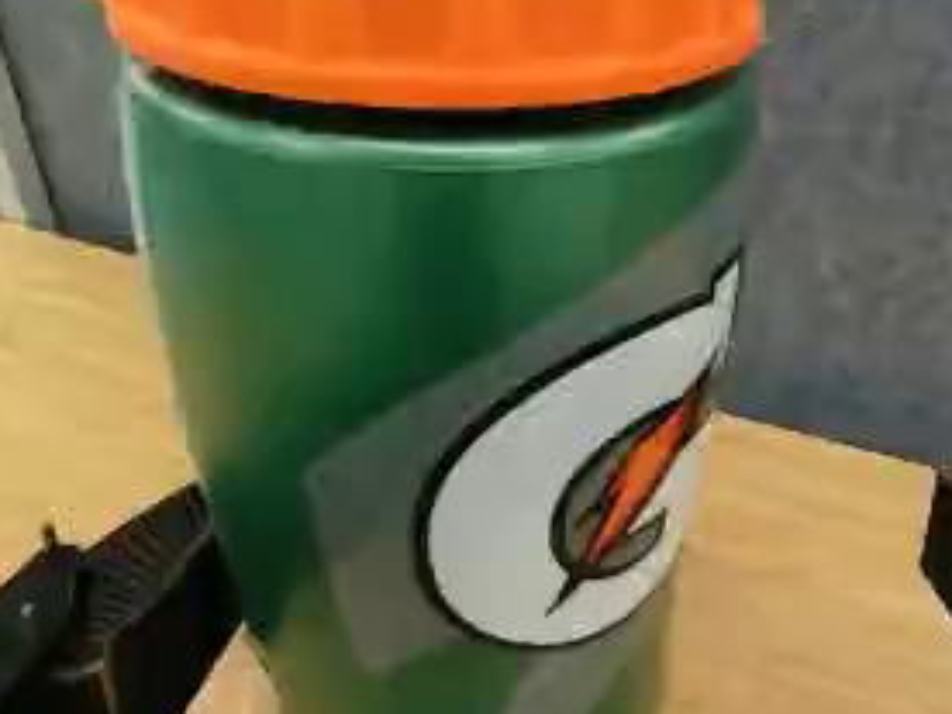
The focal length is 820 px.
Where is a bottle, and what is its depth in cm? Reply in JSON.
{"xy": [439, 32], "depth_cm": 6.8}
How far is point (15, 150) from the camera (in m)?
0.398
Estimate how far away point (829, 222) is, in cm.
30.0
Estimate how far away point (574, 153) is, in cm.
7.5
